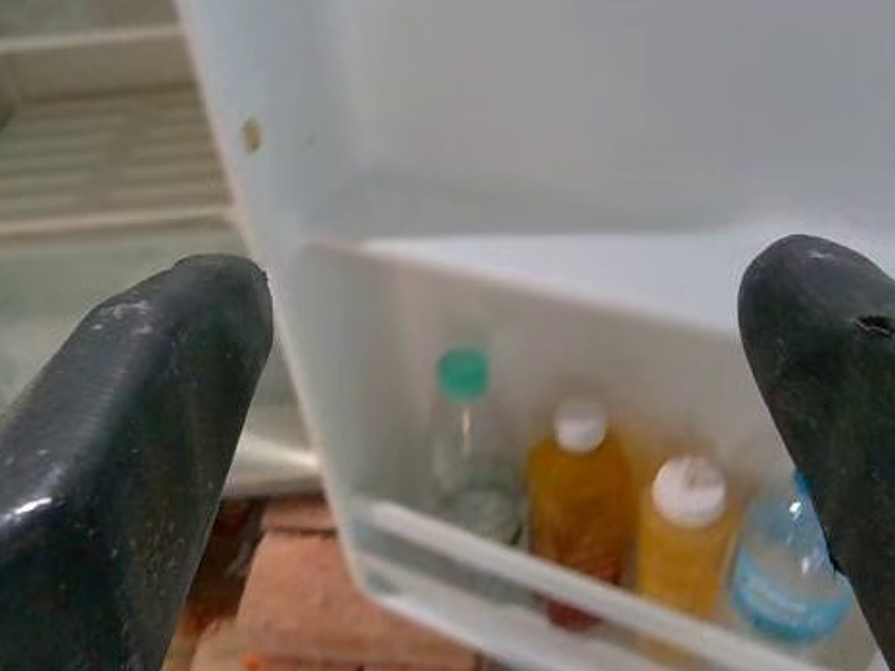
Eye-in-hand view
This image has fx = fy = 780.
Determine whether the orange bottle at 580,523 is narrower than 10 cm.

Yes.

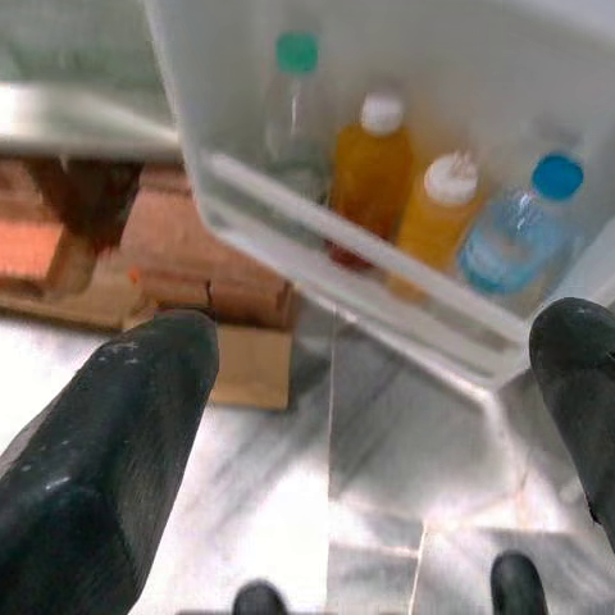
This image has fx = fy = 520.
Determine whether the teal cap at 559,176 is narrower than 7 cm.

Yes.

